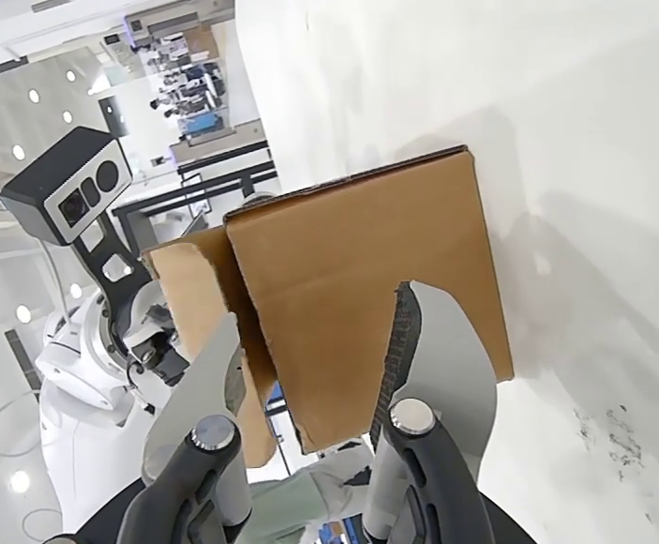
**Question:** What is the depth value of the brown cardboard carton @ (359, 270) (centimeters)?
**Answer:** 13.7

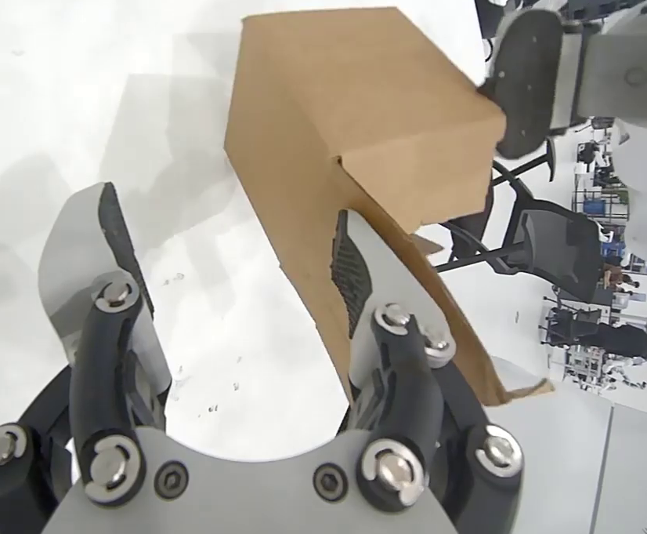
**Question:** What is the depth value of the carton @ (356, 110) (centimeters)?
**Answer:** 13.7

